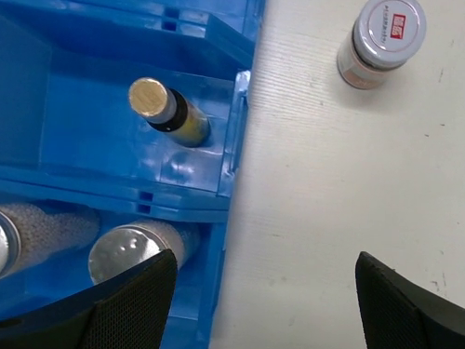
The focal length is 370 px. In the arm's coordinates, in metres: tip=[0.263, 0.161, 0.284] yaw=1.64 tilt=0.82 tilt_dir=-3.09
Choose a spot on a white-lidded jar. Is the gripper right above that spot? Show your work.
White-lidded jar: at (388, 33)
Where the gripper would land: (270, 216)
Error right in the image ≈ 0.103 m
Error up in the image ≈ 0.168 m
Image right, in the arm's axes = (cos(yaw), sin(yaw)) = (cos(1.64), sin(1.64)) = (-0.069, 0.998)
Image up, in the arm's axes = (-sin(yaw), cos(yaw)) = (-0.998, -0.069)
Move = error right × image right + error up × image up = 0.103 × (-0.069, 0.998) + 0.168 × (-0.998, -0.069) = (-0.175, 0.091) m
New position = tip + move = (0.263, 0.161) + (-0.175, 0.091) = (0.088, 0.252) m
Length of the move = √((-0.175)² + 0.091²) = 0.197 m
Lined up (within 0.02 m)? 0.197 ≥ 0.02, so no
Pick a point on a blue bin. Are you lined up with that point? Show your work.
Blue bin: at (66, 53)
Where the gripper would land: (270, 216)
Error right in the image ≈ -0.224 m
Error up in the image ≈ 0.178 m
Image right, in the arm's axes = (cos(yaw), sin(yaw)) = (cos(1.64), sin(1.64)) = (-0.069, 0.998)
Image up, in the arm's axes = (-sin(yaw), cos(yaw)) = (-0.998, -0.069)
Move = error right × image right + error up × image up = -0.224 × (-0.069, 0.998) + 0.178 × (-0.998, -0.069) = (-0.162, -0.236) m
New position = tip + move = (0.263, 0.161) + (-0.162, -0.236) = (0.101, -0.075) m
Length of the move = √((-0.162)² + (-0.236)²) = 0.286 m
Lined up (within 0.02 m)? 0.286 ≥ 0.02, so no
